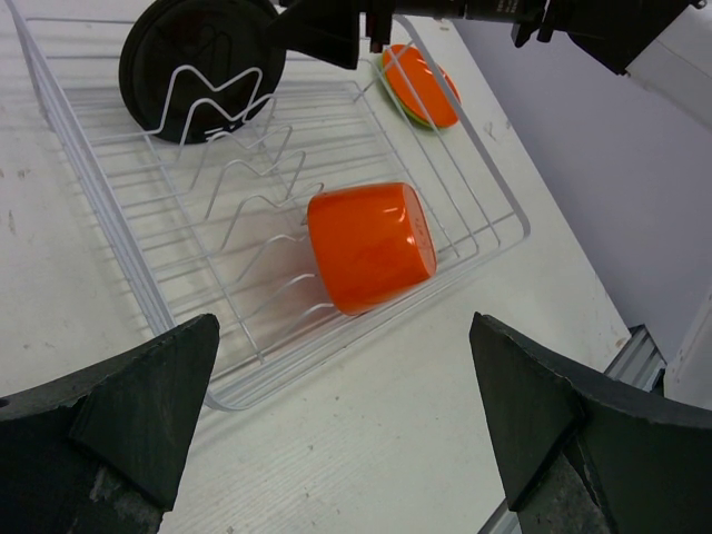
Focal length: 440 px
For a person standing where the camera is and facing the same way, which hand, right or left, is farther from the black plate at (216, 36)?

Right

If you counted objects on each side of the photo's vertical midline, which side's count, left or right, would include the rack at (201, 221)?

Left

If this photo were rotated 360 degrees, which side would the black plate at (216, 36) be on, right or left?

Left

